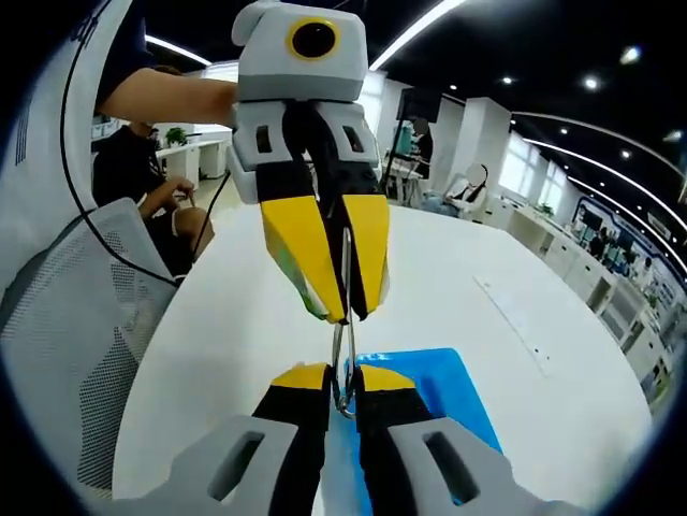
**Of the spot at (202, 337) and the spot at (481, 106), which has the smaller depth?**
The spot at (202, 337)

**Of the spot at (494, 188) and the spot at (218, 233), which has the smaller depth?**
The spot at (218, 233)

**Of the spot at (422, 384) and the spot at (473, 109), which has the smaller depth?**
The spot at (422, 384)

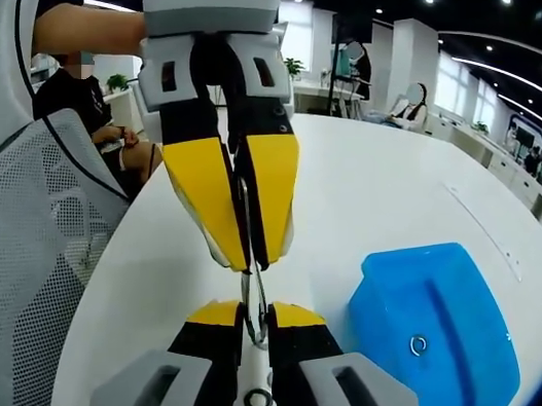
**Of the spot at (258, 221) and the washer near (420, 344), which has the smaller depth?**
The spot at (258, 221)

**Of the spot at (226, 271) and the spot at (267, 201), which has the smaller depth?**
The spot at (267, 201)

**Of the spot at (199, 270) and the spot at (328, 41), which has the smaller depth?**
The spot at (199, 270)

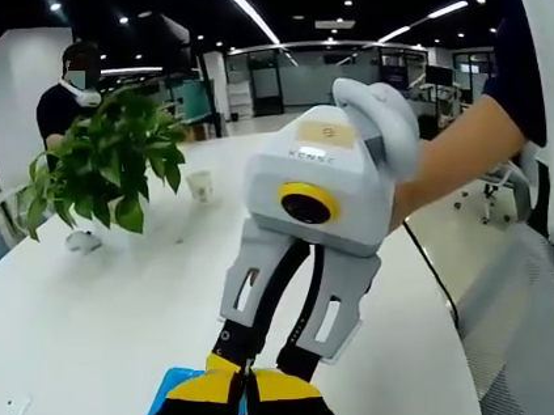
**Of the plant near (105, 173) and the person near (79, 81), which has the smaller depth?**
The plant

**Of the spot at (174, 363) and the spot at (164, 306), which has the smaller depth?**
The spot at (174, 363)

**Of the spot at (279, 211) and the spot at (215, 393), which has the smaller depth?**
The spot at (215, 393)

